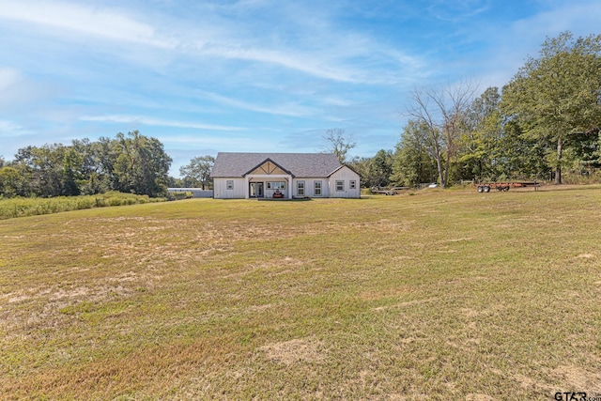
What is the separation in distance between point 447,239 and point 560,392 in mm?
5938

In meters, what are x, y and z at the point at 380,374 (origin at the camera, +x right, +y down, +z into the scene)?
(0.73, 1.58, 2.68)

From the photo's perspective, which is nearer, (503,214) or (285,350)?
(285,350)

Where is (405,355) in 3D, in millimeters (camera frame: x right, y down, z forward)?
(1049, 1553, 2947)

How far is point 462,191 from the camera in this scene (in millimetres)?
27266

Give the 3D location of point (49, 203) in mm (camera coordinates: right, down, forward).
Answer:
(-18803, 211, 22016)

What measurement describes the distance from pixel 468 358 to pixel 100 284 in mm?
5710

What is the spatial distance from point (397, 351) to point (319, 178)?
2925cm

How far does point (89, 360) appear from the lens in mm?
3008

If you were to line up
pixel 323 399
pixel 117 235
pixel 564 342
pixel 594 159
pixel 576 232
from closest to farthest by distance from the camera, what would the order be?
pixel 323 399 → pixel 564 342 → pixel 576 232 → pixel 117 235 → pixel 594 159

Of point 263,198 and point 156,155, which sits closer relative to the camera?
point 263,198

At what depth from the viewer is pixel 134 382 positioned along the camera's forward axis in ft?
8.74

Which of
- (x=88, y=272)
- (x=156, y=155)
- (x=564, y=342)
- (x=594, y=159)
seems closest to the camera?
(x=564, y=342)

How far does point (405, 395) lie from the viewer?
8.00ft

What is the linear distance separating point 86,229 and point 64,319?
9010 millimetres

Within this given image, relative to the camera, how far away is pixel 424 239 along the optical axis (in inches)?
318

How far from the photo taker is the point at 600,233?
7164 mm

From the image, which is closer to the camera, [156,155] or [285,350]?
[285,350]

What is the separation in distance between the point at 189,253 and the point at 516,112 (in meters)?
29.6

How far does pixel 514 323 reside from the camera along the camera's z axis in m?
3.45

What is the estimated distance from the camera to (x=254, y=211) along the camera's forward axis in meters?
17.1

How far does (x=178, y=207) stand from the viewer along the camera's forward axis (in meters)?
21.4

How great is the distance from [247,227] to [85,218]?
984cm
